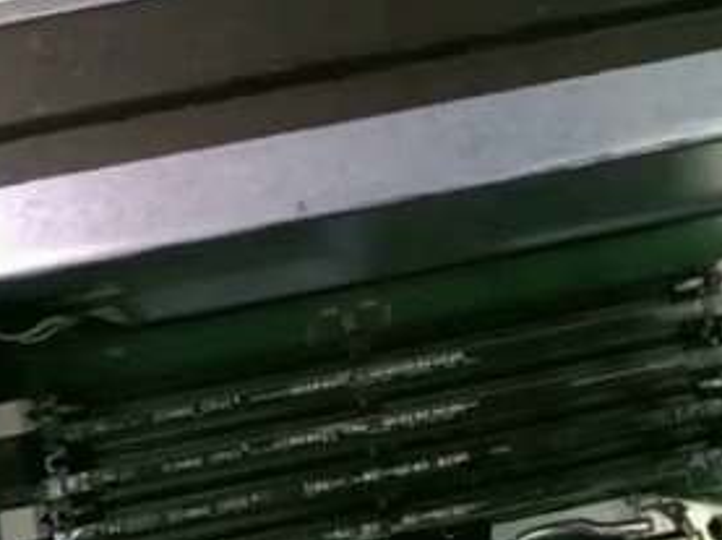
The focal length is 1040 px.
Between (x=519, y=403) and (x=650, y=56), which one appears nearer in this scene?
(x=650, y=56)

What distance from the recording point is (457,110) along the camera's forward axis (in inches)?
2.93

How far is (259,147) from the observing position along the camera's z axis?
75mm

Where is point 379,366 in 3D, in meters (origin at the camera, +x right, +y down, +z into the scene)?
(0.004, 0.020, 0.219)

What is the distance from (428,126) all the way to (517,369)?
0.490ft

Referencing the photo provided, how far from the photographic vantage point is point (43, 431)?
0.211 m

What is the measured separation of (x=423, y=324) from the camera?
0.722ft

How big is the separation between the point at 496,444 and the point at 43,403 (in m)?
0.092

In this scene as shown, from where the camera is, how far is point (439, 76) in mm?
75

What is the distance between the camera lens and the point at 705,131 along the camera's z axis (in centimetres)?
7.4

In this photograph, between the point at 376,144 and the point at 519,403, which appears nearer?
the point at 376,144

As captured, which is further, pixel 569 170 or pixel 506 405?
pixel 506 405

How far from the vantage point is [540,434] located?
0.711 feet

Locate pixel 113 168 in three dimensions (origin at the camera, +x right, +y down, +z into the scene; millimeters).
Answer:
(-18, -7, 75)

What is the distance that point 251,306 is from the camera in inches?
8.74

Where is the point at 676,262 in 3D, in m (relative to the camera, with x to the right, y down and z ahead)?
(0.067, -0.002, 0.219)

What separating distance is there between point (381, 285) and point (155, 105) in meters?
0.149

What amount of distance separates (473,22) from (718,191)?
5.53 inches

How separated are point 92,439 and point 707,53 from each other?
6.76 inches

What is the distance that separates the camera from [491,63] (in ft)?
0.245
